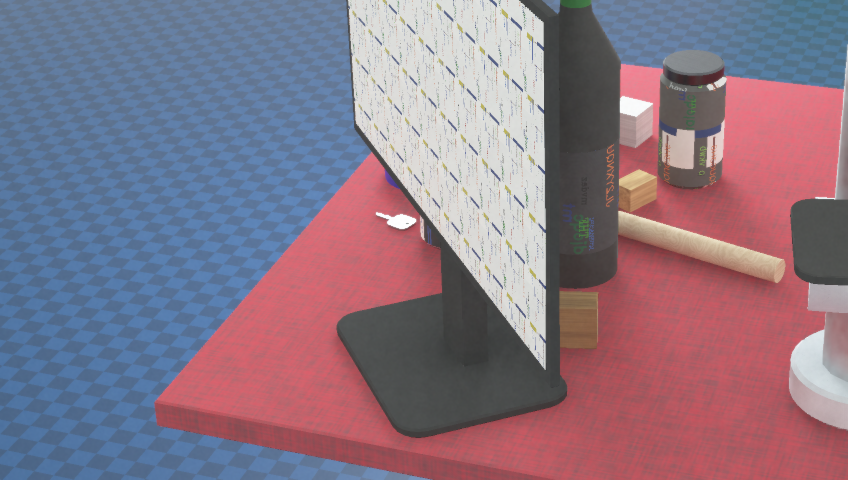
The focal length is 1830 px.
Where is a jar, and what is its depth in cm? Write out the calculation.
Pixel: (691, 119)
Edges: (688, 188), (694, 50)
Apparent size = sqrt((694 - 688)**2 + (188 - 50)**2) = 138 px
Actual size ~ 15.3 cm
Depth = focal length * actual size / apparent size = 1830 * 15.3 / 138 = 202.9 cm
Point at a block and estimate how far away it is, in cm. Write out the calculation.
Pixel: (635, 121)
Edges: (636, 100), (636, 146)
Apparent size = 146 - 100 = 46 px
Actual size ~ 5.5 cm
Depth = focal length * actual size / apparent size = 1830 * 5.5 / 46 = 218.8 cm
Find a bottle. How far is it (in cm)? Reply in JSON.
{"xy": [587, 148], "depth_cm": 178.6}
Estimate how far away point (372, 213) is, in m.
2.021
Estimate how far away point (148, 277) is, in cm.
312.2
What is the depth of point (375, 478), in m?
2.601
